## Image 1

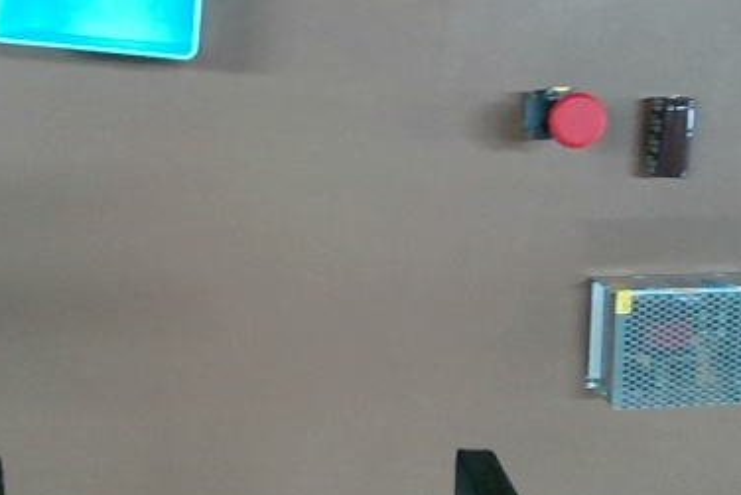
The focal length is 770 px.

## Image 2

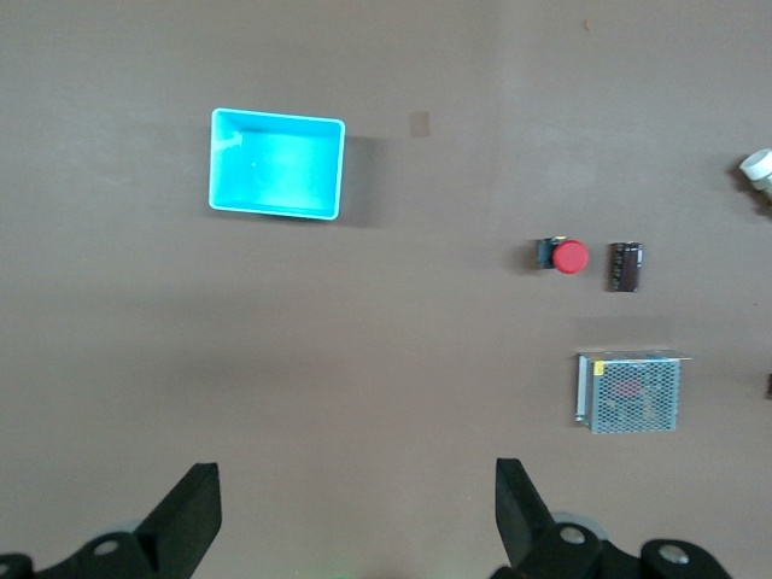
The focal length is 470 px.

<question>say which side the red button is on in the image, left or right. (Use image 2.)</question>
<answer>Right.</answer>
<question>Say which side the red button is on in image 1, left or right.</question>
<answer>Right.</answer>
